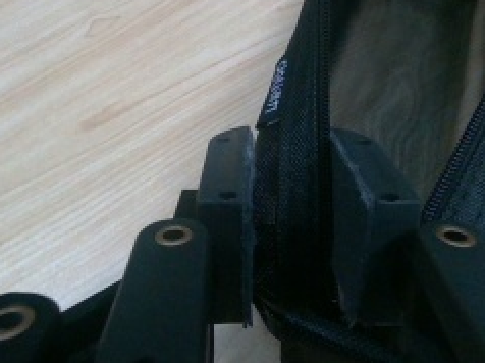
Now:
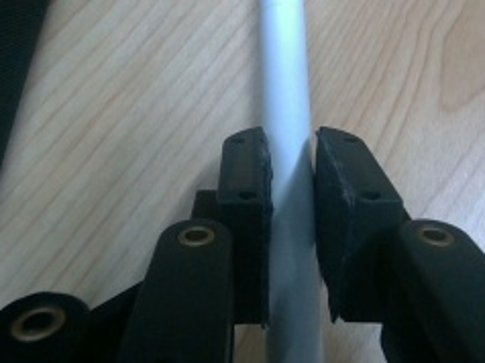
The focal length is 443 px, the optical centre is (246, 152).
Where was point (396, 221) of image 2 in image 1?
on the gripper
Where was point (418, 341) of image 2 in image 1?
on the gripper
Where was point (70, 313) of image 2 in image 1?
on the gripper
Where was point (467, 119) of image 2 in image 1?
out of view
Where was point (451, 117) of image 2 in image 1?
out of view
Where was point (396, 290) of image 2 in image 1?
on the gripper
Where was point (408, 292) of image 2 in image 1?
on the gripper
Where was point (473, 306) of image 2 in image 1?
on the gripper
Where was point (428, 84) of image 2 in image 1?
out of view
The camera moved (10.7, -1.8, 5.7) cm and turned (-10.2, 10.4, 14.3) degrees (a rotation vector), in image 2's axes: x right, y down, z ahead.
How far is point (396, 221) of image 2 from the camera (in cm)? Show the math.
Same point in image 1: it moves with the camera, so can't triangulate
Depth ≈ 7.4 cm
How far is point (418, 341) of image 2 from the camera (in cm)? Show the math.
Same point in image 1: it moves with the camera, so can't triangulate
Depth ≈ 6.4 cm
